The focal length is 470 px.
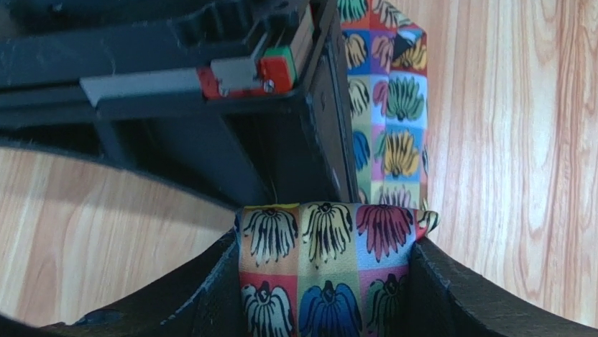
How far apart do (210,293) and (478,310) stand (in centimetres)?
4.9

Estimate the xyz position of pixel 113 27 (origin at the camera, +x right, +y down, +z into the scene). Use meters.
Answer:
(-0.037, -0.028, 0.094)

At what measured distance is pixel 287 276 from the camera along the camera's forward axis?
0.115 metres

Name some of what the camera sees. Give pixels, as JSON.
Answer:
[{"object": "tie", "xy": [328, 310]}]

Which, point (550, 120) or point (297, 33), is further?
point (550, 120)

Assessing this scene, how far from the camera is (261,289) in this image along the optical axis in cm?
11.6

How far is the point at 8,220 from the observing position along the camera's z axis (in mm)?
187

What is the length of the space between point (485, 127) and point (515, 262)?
0.188 feet

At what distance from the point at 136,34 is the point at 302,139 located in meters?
0.052

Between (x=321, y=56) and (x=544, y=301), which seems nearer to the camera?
(x=321, y=56)

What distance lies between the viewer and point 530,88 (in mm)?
198

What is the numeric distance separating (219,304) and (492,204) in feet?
0.442

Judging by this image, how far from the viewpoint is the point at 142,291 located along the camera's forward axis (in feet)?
0.300

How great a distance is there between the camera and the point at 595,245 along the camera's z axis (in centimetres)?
18.6

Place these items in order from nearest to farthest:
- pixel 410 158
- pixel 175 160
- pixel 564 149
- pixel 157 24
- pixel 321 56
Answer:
1. pixel 157 24
2. pixel 321 56
3. pixel 175 160
4. pixel 410 158
5. pixel 564 149

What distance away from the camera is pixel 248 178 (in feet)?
0.477

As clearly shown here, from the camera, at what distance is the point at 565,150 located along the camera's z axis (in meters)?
0.193

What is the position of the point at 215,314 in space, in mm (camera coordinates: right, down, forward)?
(-16, 29, 94)
